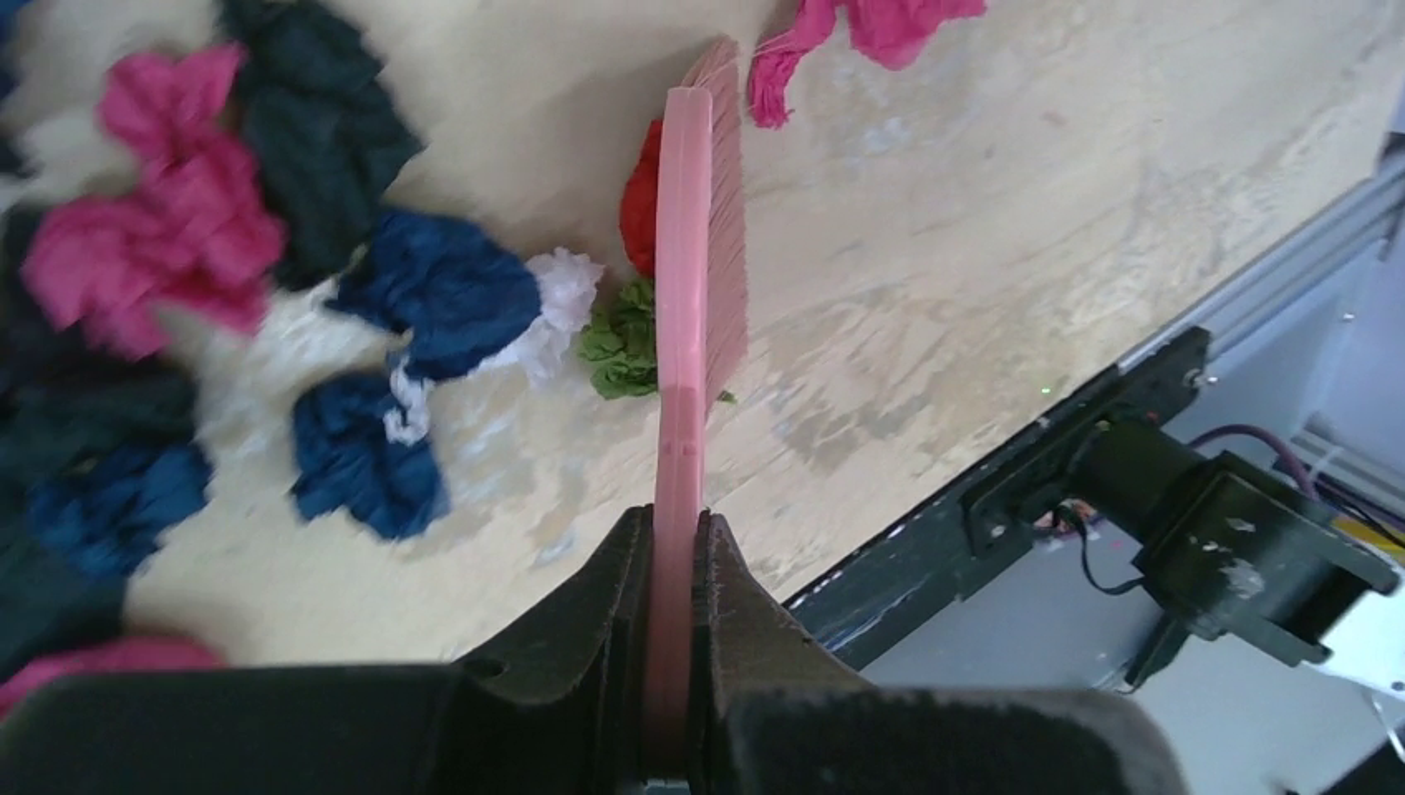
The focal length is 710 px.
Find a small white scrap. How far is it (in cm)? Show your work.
Position in the image: (569, 274)
Edge pixels: (524, 369), (573, 254)
Size in the image = √((573 − 524)² + (369 − 254)²) = 125 px
Real size ≈ 4.3 cm
Depth = focal length × real size / size in the image = 710 × 4.3 / 125 = 24.4 cm
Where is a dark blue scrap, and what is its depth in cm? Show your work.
Position in the image: (368, 472)
Edge pixels: (369, 525), (372, 374)
Size in the image = √((372 − 369)² + (525 − 374)²) = 151 px
Real size ≈ 4.9 cm
Depth = focal length × real size / size in the image = 710 × 4.9 / 151 = 23.0 cm
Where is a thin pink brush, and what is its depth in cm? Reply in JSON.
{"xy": [700, 272], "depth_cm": 14.9}
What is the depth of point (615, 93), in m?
0.208
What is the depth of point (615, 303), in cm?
24.6
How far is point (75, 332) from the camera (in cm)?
16.1
